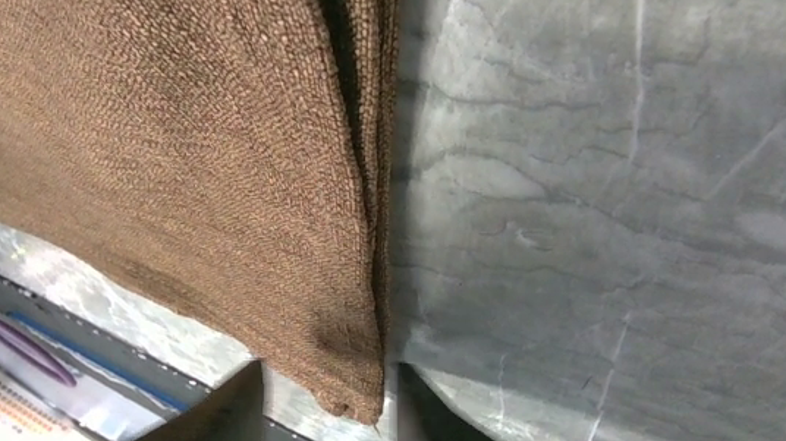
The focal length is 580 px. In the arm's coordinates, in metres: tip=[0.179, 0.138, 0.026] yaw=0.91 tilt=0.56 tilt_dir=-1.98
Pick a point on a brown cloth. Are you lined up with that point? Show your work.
Brown cloth: pixel (176, 117)
Where the gripper would land: (347, 347)
Gap right in the picture ≈ -0.038 m
Gap up in the picture ≈ 0.060 m
Picture right, in the arm's axes = (cos(yaw), sin(yaw)) = (cos(0.91), sin(0.91)) = (0.614, 0.790)
Picture up, in the arm's axes = (-sin(yaw), cos(yaw)) = (-0.790, 0.614)
Move = gap right · picture right + gap up · picture up = -0.038 · (0.614, 0.790) + 0.060 · (-0.790, 0.614) = (-0.071, 0.007) m
Goal = tip + move = (0.179, 0.138) + (-0.071, 0.007) = (0.108, 0.145) m
Distance to move = √((-0.071)² + 0.007²) = 0.071 m
Lined up (within 0.02 m)? 0.071 ≥ 0.02, so no
